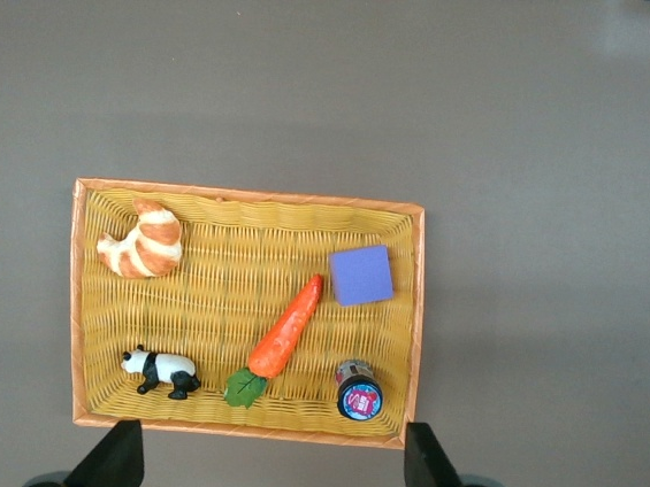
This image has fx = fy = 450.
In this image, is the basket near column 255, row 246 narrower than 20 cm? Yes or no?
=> no
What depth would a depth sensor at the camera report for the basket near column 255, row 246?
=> about 55.8 cm
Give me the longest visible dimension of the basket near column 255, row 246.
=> about 39.7 cm
